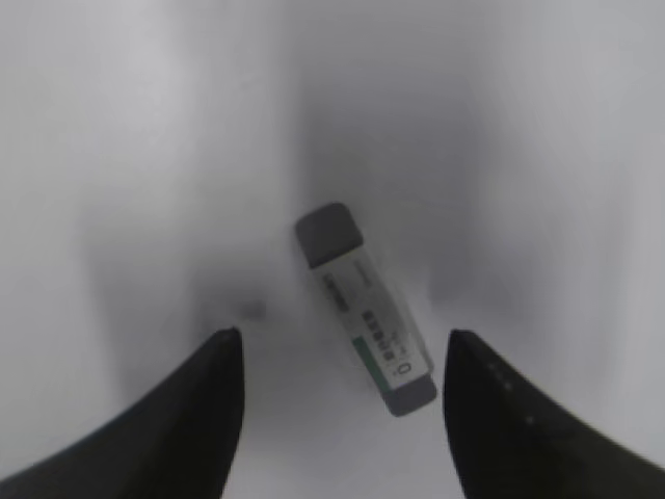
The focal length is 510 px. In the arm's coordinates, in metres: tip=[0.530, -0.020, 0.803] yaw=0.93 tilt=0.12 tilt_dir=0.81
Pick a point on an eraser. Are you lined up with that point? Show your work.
Eraser: at (365, 308)
Where the gripper would land: (333, 322)
Error right in the picture ≈ 0.008 m
Error up in the picture ≈ 0.004 m
Picture right, in the arm's axes = (cos(yaw), sin(yaw)) = (cos(0.93), sin(0.93)) = (0.598, 0.802)
Picture up, in the arm's axes = (-sin(yaw), cos(yaw)) = (-0.802, 0.598)
Move = error right * picture right + error up * picture up = 0.008 * (0.598, 0.802) + 0.004 * (-0.802, 0.598) = (0.002, 0.009) m
New position = tip + move = (0.530, -0.020) + (0.002, 0.009) = (0.532, -0.011) m
Length of the move = sqrt(0.002^2 + 0.009^2) = 0.009 m
Lined up (within 0.02 m)? 0.009 < 0.02, so yes
